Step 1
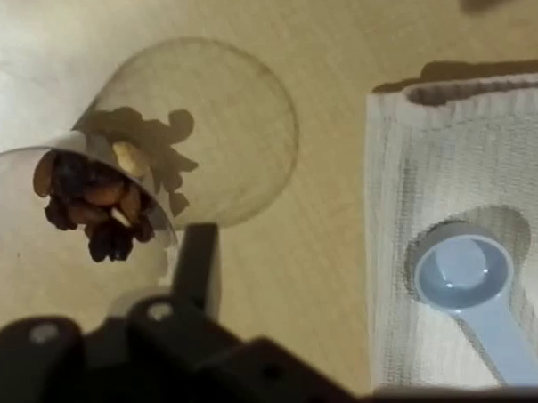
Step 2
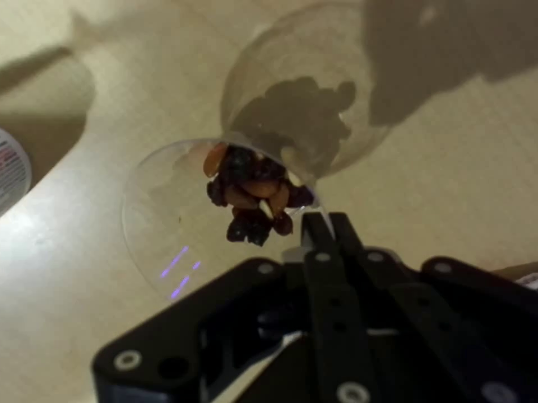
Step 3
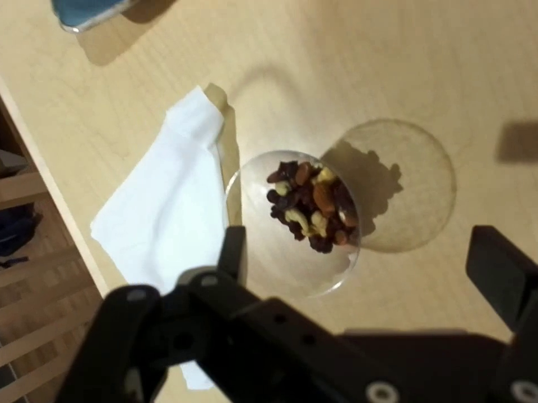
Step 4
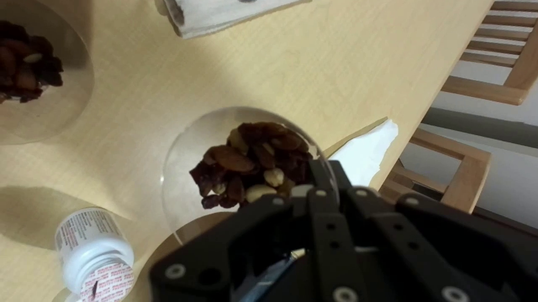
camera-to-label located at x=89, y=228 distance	25.8 centimeters
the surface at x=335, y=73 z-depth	45.2 centimeters
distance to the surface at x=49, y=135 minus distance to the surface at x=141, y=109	-4.0 centimeters
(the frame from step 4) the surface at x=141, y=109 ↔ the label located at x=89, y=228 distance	11.5 centimeters
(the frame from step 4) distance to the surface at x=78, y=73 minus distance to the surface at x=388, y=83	-28.5 centimeters
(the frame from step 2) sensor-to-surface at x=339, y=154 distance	24.3 centimeters
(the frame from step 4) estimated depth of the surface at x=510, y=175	142.5 centimeters
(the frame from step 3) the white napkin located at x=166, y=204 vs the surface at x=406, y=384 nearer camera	The surface at x=406, y=384
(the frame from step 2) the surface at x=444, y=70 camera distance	23.1 centimeters
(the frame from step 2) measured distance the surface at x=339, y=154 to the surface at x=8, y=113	18.4 centimeters
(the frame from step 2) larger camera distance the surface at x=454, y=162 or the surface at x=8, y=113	The surface at x=454, y=162
